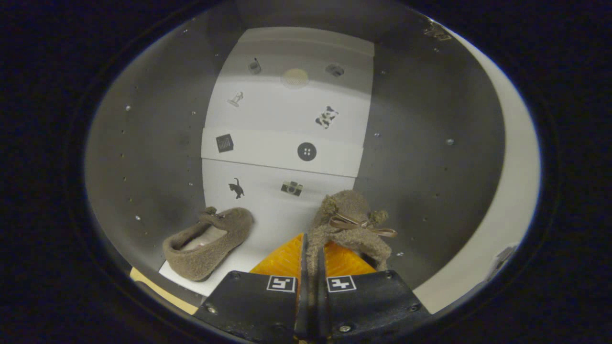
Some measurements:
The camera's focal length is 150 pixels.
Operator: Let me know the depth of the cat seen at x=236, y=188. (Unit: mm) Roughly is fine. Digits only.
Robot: 315
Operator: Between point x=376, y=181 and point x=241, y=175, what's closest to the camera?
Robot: point x=376, y=181
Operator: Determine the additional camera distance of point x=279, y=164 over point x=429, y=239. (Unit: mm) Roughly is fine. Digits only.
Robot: 202
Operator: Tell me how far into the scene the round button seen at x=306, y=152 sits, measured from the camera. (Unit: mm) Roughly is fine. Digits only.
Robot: 310
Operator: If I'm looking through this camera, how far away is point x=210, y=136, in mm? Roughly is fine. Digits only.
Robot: 273
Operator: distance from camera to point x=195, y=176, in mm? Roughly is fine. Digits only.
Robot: 262
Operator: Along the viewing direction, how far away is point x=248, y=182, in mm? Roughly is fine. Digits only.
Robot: 315
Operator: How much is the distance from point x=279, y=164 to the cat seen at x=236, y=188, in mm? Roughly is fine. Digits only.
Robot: 116
